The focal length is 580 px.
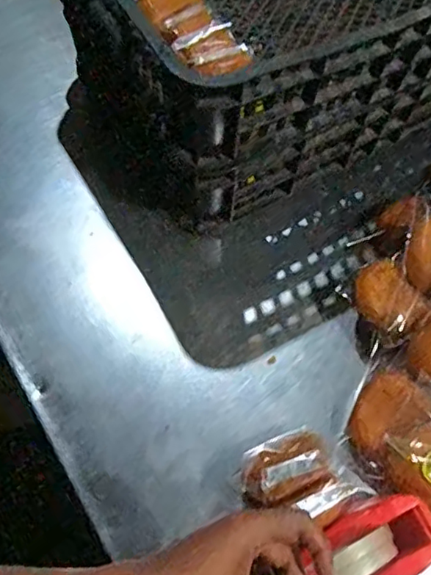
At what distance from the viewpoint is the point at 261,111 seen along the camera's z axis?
62.6 centimetres

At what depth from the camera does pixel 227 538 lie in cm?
39.7

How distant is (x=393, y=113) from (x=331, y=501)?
0.525m

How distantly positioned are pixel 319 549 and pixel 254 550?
44mm

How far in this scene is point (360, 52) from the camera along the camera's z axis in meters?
0.618

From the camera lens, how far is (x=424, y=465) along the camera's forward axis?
1.897 ft

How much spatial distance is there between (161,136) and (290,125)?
156 mm

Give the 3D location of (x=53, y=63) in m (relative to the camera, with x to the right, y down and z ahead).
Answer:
(-0.271, -0.378, 0.967)

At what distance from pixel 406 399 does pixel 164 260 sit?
35.2 centimetres

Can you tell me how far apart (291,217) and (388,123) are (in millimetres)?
200

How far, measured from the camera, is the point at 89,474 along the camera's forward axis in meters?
0.660

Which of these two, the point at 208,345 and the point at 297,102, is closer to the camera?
the point at 297,102

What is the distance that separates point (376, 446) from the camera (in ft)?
2.034

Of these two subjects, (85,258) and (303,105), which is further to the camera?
(85,258)

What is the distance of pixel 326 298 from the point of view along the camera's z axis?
29.18 inches

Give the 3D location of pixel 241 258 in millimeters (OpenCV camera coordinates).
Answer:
(35, -40, 775)

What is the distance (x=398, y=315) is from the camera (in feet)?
2.151

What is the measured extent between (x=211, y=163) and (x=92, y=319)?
24.4 centimetres

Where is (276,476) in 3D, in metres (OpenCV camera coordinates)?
(0.059, 0.179, 0.565)

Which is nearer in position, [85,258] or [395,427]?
[395,427]

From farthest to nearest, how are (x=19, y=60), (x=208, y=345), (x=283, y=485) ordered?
(x=19, y=60)
(x=208, y=345)
(x=283, y=485)

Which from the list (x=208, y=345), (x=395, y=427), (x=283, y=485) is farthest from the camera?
(x=208, y=345)

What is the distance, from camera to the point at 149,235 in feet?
2.503
